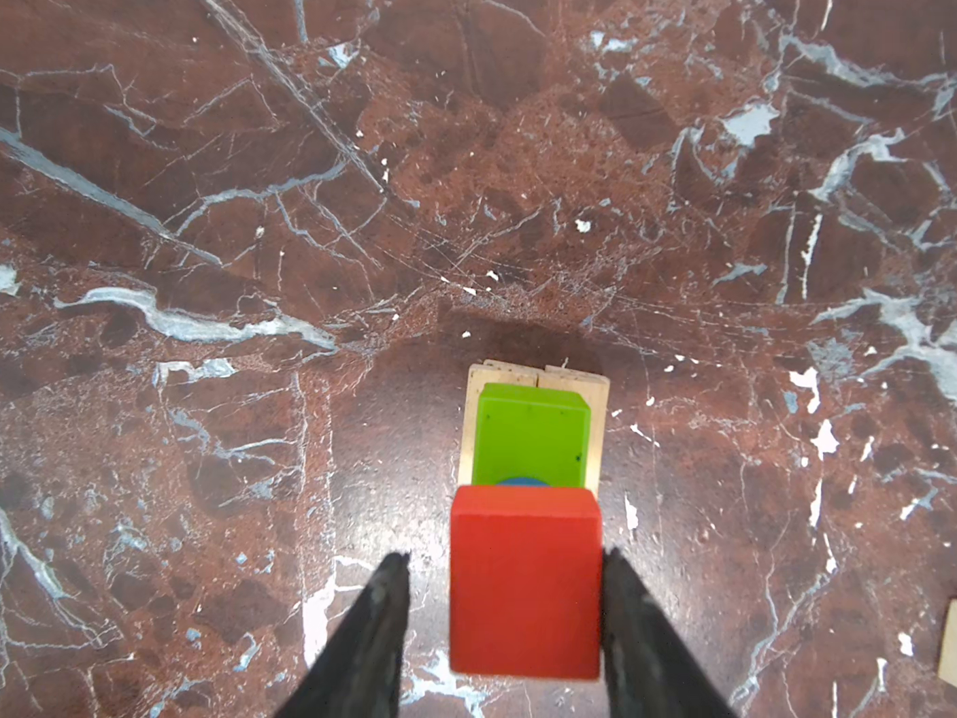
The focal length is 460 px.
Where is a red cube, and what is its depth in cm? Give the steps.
Pixel: (526, 535)
Opposite edges: (450, 579), (600, 584)
Apparent size = sqrt((600 - 450)^2 + (584 - 579)^2) = 150 px
True size ≈ 2.9 cm
Distance from the camera = focal length * true size / apparent size = 460 * 2.9 / 150 = 8.9 cm
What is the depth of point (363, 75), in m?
0.197
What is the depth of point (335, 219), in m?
0.198
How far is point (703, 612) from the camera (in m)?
0.189
